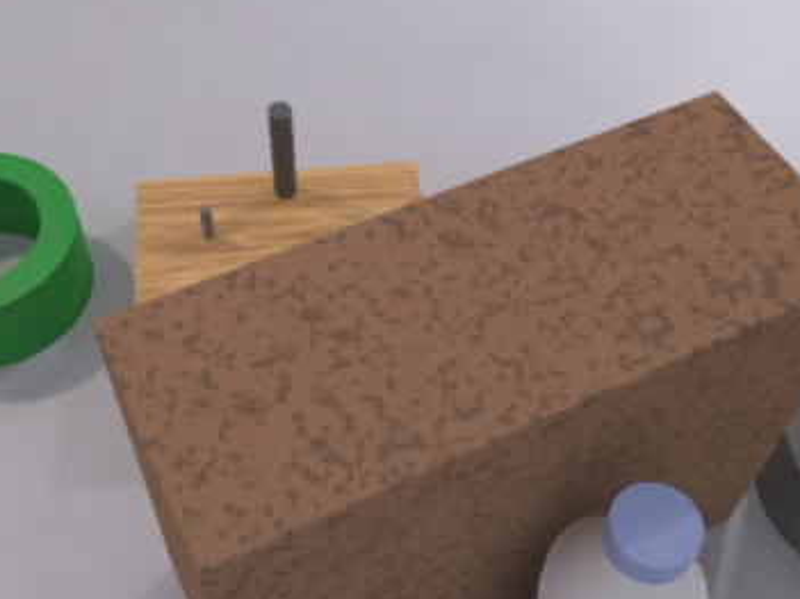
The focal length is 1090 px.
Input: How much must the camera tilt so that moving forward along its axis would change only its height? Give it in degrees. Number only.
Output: 37
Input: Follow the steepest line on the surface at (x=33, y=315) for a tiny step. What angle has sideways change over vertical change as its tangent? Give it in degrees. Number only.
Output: 0
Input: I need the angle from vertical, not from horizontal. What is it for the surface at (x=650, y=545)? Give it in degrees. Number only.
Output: 90
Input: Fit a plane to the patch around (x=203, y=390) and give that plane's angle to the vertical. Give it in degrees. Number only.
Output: 90
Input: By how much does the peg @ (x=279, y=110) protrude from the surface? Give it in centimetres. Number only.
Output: 6
